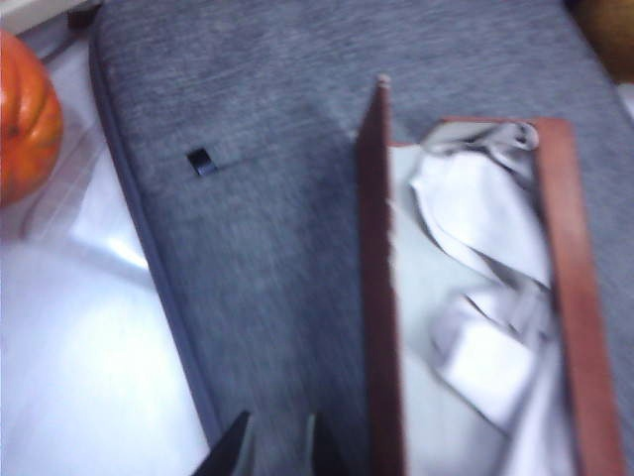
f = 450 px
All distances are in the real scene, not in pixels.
Prompt: If I drew a straight line from the point at (120, 432) to the point at (94, 25), how long would it be?
Response: 18.4 centimeters or so.

Prompt: Taking depth into account, what's the distance between the point at (56, 272) and the point at (536, 140)?
Response: Just about 21.7 centimeters.

Prompt: Now find how far the point at (552, 164) is from the point at (127, 452).
Response: About 21.4 centimeters.

Prompt: Along the viewing direction, how far away is the point at (536, 140)?
Response: Estimated at 19.5 centimeters.

Prompt: Please tell me the depth of the point at (94, 25) as seen from the camera.
Response: Around 21.3 centimeters.

Prompt: What's the depth of the point at (56, 272) in this frame?
Response: Estimated at 19.9 centimeters.

